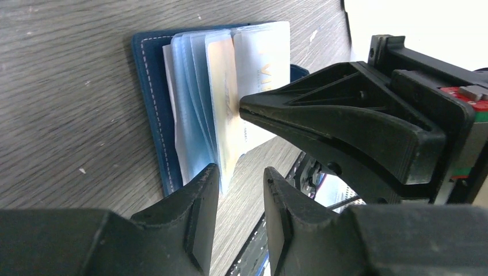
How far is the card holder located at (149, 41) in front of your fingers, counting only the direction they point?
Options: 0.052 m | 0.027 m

0.027 m

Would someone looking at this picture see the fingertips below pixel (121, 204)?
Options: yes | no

no

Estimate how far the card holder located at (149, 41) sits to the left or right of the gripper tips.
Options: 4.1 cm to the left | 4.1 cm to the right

4.1 cm to the left

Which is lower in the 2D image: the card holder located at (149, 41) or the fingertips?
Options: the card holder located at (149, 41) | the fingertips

the fingertips

